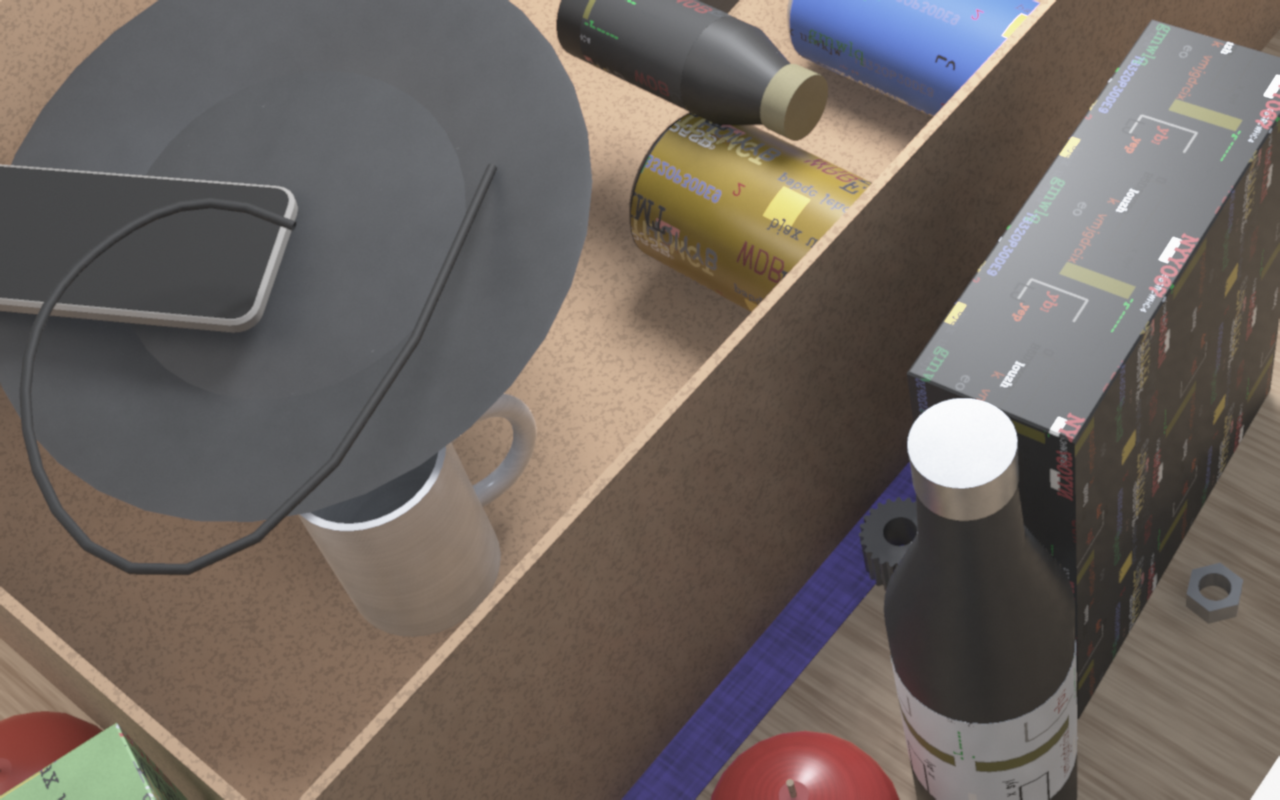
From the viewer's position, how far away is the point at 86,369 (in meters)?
0.786

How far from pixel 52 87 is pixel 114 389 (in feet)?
0.571

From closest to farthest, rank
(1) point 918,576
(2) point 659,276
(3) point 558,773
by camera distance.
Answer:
(1) point 918,576 → (3) point 558,773 → (2) point 659,276

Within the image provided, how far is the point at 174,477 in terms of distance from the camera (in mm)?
754

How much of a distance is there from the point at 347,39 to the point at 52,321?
0.575 feet

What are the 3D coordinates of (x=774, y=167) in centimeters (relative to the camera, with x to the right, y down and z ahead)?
(5.8, -10.0, 81.0)

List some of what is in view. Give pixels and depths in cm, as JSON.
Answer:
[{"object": "bottle", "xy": [980, 623], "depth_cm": 56.8}, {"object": "plate", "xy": [355, 261], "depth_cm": 78.6}]

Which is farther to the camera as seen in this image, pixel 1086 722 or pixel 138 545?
pixel 138 545

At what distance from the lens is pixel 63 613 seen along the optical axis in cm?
83.7

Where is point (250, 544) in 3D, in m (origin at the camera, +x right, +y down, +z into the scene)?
(-0.136, 0.050, 0.659)

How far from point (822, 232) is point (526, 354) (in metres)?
0.139

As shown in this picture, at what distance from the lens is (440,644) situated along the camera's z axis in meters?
0.790

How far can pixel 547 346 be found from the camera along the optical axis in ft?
2.862

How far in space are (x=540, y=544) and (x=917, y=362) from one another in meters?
0.134

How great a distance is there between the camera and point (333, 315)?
2.554ft

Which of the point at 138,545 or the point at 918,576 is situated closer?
the point at 918,576

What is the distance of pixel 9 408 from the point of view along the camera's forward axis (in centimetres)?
91.4

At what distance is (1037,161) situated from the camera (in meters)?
0.759
